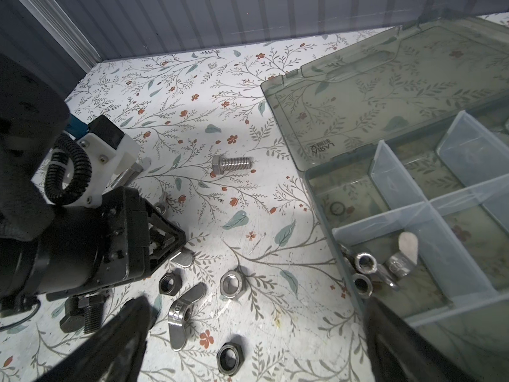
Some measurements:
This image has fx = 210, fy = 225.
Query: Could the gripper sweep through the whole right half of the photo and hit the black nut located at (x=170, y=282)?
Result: No.
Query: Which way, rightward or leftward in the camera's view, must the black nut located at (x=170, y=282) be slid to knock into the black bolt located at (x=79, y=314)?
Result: Leftward.
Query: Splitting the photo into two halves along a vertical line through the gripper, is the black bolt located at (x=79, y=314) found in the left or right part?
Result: Left.
